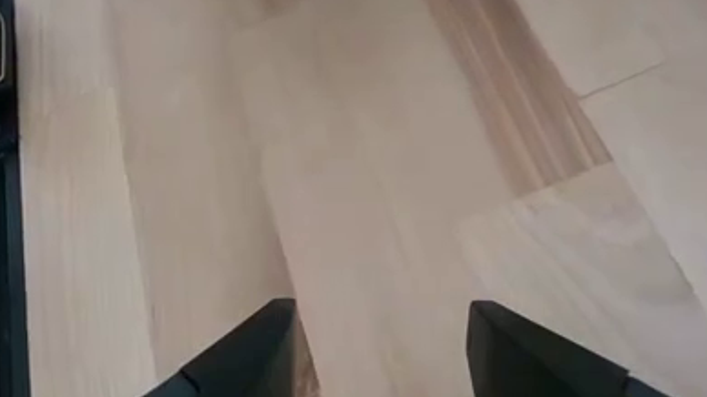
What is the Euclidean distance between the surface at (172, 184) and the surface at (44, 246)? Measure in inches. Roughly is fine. 2
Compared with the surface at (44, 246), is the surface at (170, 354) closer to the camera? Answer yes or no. Yes.
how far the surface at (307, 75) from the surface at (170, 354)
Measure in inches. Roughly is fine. 4
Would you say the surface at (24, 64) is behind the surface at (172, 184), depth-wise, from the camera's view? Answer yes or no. Yes.
